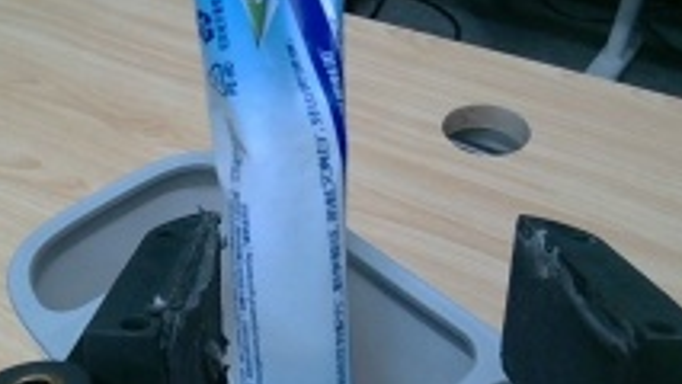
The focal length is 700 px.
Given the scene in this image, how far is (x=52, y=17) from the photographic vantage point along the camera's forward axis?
1.695 ft

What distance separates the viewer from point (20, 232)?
34.5 cm

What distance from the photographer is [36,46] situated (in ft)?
1.598

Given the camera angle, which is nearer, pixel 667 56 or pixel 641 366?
pixel 641 366

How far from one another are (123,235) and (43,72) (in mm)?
308

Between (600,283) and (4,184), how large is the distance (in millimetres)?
361

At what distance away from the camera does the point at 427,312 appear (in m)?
0.169

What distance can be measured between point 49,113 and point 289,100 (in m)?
0.329

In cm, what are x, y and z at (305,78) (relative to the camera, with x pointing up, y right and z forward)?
(2.3, -0.7, 14.6)

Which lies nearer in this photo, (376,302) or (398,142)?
(376,302)

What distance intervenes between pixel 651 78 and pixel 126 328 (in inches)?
70.17

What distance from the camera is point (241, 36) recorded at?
0.141 metres

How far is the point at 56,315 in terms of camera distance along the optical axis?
0.532 ft

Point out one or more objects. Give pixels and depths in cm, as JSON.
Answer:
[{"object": "blue-and-white tube", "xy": [280, 206], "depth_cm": 14.5}]

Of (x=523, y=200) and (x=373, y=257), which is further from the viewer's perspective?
(x=523, y=200)

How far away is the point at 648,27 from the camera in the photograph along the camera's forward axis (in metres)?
1.846

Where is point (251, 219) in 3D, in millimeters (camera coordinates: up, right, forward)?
(-6, -19, 146)

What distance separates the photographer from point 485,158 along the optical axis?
39.0 centimetres
